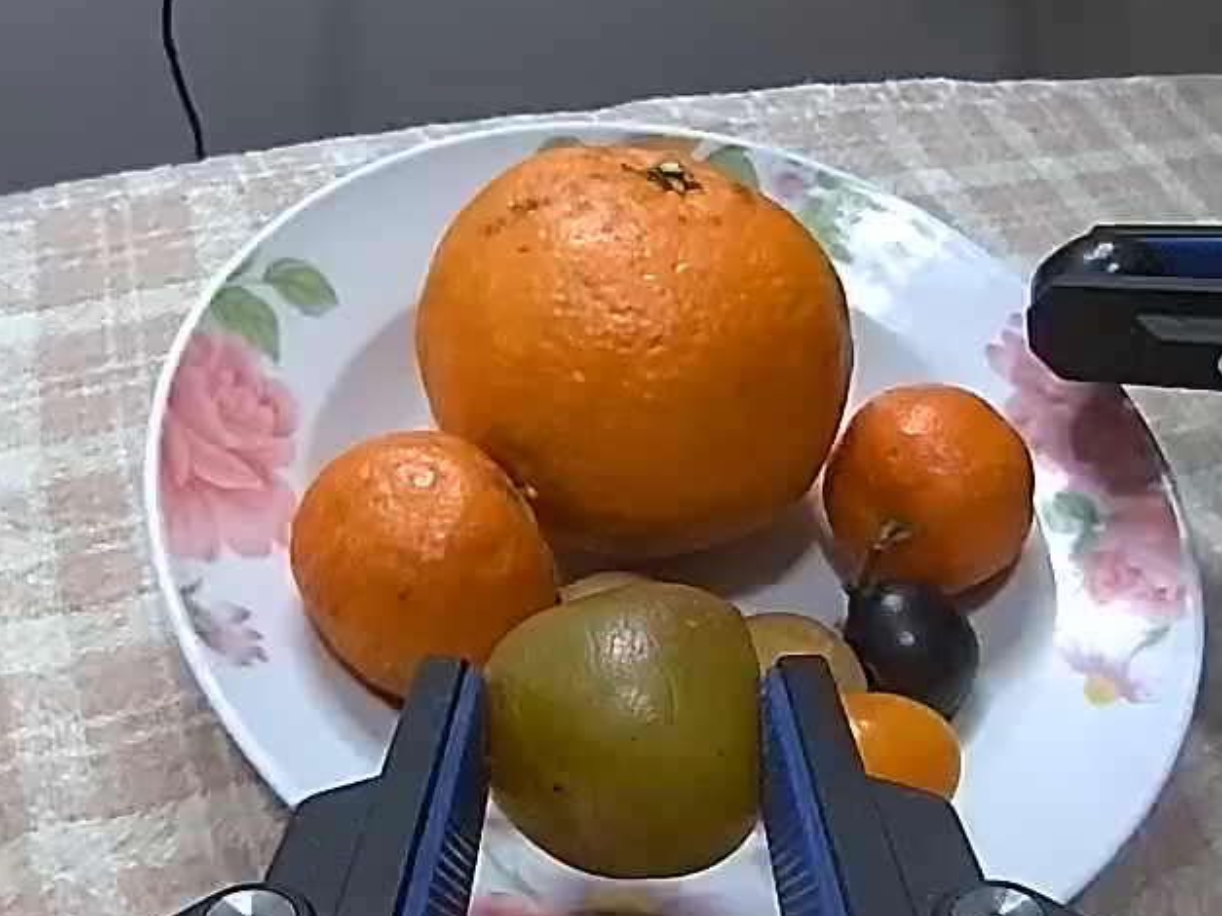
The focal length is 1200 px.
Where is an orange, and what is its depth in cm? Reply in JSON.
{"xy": [642, 332], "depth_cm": 17.6}
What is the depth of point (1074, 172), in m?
0.350
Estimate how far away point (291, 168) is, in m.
0.282
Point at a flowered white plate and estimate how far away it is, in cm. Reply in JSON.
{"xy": [295, 367], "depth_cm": 20.4}
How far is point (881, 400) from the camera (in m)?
0.209
